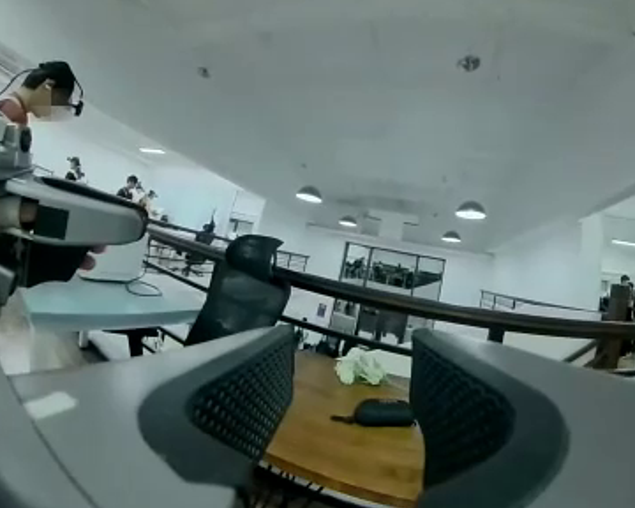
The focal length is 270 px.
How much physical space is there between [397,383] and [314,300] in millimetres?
6354

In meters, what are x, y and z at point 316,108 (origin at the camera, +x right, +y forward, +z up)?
(-0.060, 3.632, 2.171)

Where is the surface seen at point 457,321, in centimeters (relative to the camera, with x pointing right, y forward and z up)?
(57.4, 102.8, -30.3)

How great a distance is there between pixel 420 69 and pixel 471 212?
95.03 inches

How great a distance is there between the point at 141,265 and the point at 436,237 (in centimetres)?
653.4

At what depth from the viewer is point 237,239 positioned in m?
1.21

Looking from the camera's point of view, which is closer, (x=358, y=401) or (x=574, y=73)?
(x=358, y=401)

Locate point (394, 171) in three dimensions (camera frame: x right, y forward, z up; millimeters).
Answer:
(1492, 4884, 1591)

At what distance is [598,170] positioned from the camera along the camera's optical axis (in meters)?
1.77

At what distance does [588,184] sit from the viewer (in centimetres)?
198.2

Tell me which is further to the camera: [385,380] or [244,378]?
[385,380]

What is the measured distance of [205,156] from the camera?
507.6cm

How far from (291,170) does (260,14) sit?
345.0cm

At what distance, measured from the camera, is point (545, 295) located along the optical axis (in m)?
3.40

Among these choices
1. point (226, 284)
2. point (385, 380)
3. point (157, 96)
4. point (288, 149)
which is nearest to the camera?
point (385, 380)

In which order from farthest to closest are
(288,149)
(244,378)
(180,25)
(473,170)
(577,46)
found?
(288,149), (473,170), (180,25), (577,46), (244,378)

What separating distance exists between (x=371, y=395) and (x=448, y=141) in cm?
399.9

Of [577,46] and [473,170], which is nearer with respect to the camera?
[577,46]

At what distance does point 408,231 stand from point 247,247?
20.085ft

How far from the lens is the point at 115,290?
1053mm

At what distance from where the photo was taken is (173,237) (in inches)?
63.84

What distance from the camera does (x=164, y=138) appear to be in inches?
169.12

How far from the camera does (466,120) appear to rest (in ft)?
9.96
